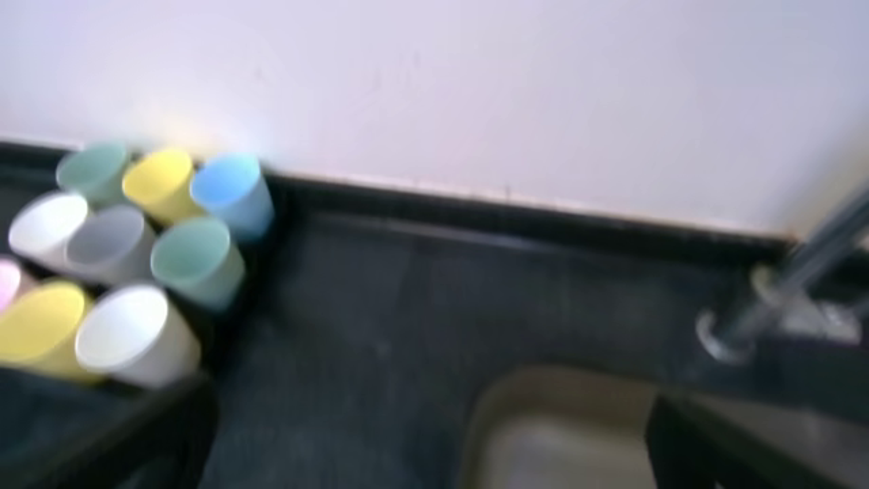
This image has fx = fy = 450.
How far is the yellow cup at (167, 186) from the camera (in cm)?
47.8
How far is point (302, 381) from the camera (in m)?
0.43
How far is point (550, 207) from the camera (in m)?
0.47
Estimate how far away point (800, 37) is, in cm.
29.3
